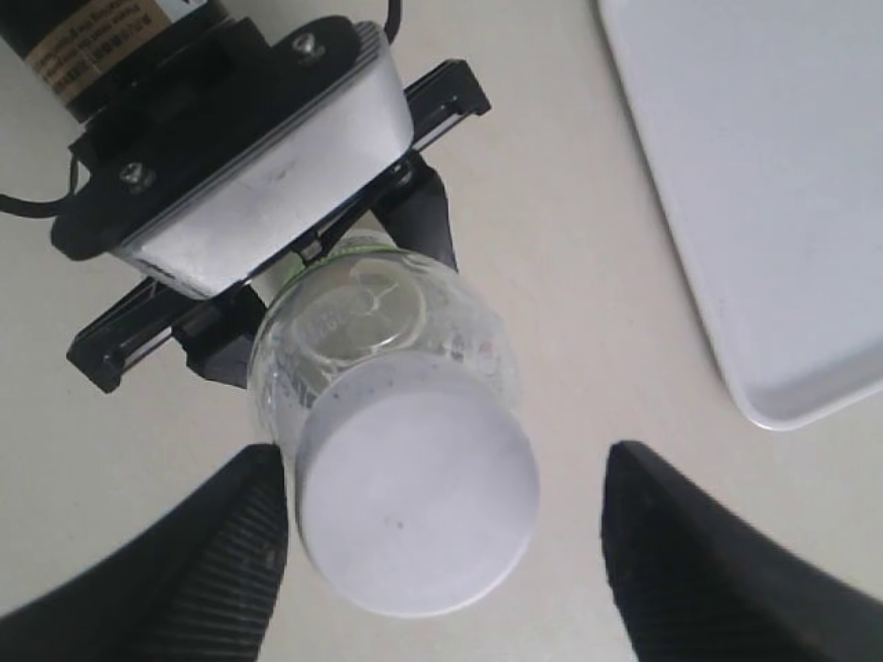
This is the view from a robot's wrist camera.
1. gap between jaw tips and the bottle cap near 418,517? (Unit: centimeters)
1.6 centimeters
